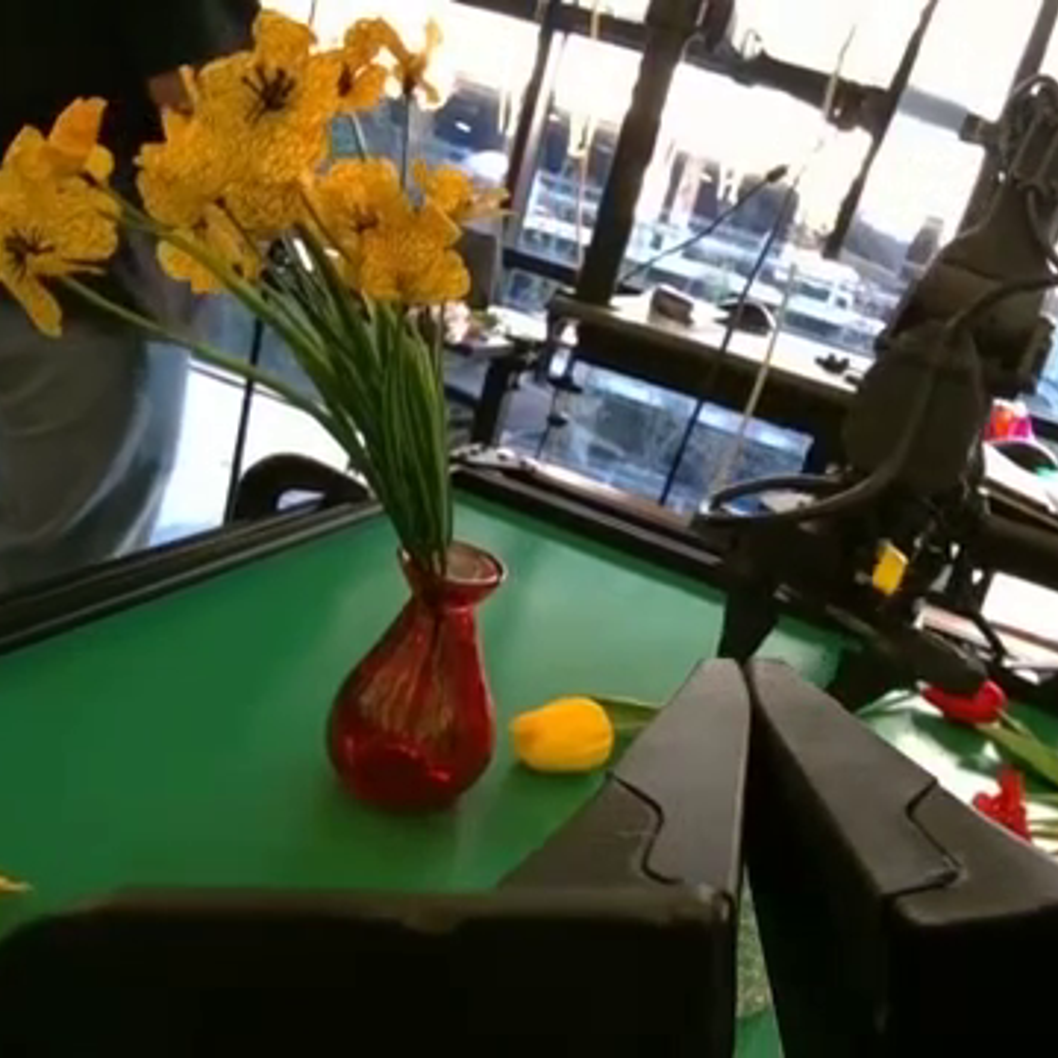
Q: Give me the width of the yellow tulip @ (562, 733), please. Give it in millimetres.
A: 46 millimetres
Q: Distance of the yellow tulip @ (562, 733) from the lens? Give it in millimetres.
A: 429 millimetres
